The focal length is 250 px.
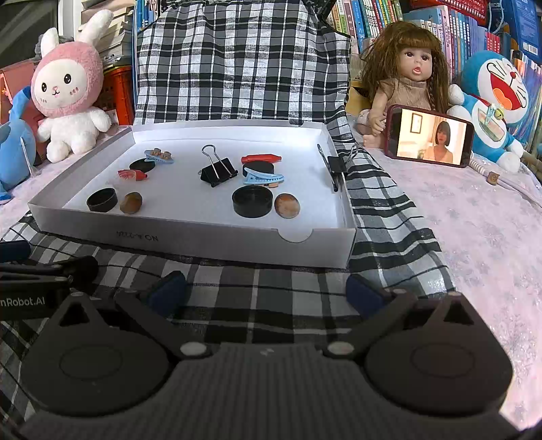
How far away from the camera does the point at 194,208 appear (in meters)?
0.220

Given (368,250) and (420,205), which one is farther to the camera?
(420,205)

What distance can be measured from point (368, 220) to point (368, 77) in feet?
1.071

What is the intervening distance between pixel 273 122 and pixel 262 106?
0.099 m

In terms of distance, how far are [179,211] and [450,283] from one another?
8.80 inches

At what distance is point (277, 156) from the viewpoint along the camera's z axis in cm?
29.0

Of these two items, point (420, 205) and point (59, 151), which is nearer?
point (420, 205)

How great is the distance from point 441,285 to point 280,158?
21.8 centimetres

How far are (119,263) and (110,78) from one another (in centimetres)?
46.1

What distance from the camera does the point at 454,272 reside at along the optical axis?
159mm

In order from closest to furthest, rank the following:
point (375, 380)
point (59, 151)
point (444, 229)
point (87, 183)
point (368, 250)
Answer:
point (375, 380)
point (368, 250)
point (444, 229)
point (87, 183)
point (59, 151)

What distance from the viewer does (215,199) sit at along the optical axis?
0.232 meters

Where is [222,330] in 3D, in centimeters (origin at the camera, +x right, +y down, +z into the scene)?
(-2.5, 6.3, 12.8)

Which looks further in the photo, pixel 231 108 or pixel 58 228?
pixel 231 108

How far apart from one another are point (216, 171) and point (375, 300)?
201 mm

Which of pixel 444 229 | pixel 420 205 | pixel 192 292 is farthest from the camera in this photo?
pixel 420 205

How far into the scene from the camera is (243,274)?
16.1 cm

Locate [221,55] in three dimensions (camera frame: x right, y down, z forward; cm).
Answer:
(-8.3, -28.9, 38.4)

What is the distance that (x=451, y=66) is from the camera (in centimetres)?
38.2

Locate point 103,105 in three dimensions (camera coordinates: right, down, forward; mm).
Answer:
(-374, -250, 446)

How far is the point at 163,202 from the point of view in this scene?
22.8cm

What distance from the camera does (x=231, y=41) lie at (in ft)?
1.236

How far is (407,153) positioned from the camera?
0.331 m
